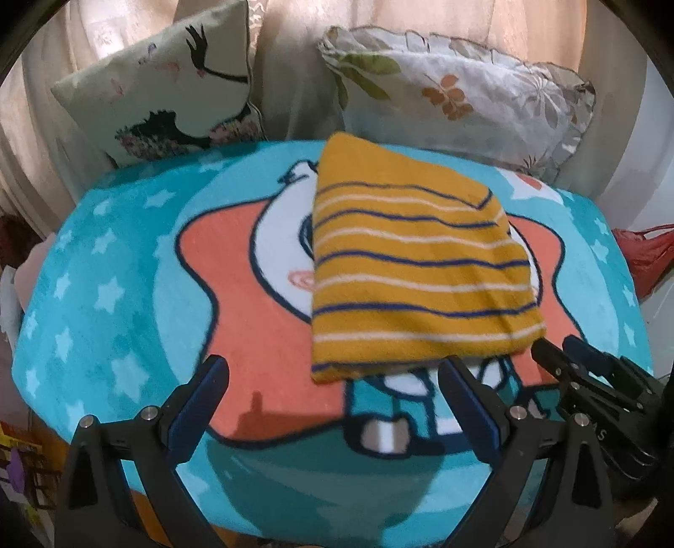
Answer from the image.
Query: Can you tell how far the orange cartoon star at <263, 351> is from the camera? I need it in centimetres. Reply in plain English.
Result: 20.7 cm.
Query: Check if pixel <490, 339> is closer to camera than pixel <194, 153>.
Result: yes
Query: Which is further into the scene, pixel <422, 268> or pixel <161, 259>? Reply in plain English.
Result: pixel <161, 259>
